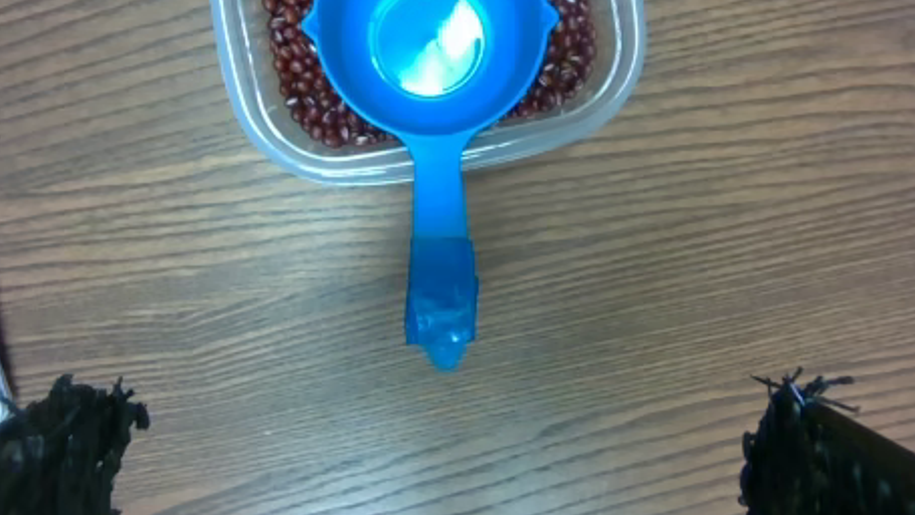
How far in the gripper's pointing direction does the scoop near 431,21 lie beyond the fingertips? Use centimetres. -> ~20.8 cm.
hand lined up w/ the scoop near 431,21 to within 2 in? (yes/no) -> Yes.
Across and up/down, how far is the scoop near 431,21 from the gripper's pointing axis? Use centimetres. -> 0.7 cm to the left and 2.1 cm up.
